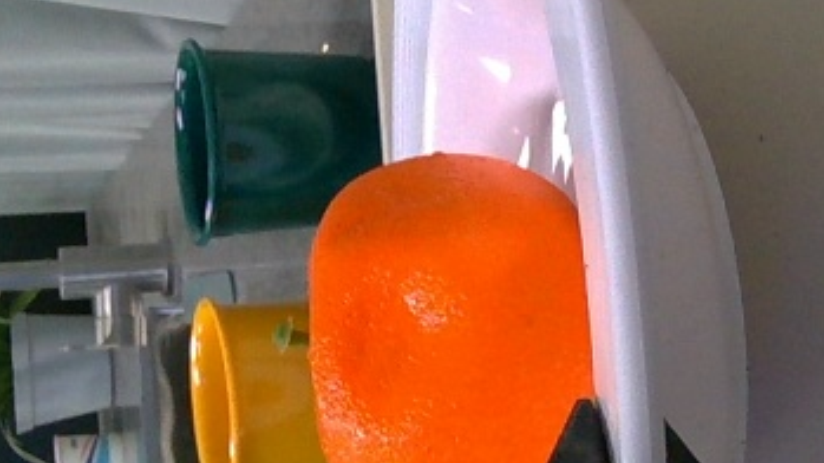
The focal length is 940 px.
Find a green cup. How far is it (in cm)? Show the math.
Pixel: (279, 128)
Endpoints: (277, 53), (277, 227)
Size in pixels = 227 - 53 = 174 px
Actual size ≈ 6.5 cm
Depth = focal length * actual size / size in pixels = 940 * 6.5 / 174 = 35.1 cm
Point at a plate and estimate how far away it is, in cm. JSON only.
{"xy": [520, 60], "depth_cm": 21.1}
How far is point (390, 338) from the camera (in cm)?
15.9
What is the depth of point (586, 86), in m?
0.078
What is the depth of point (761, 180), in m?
0.173
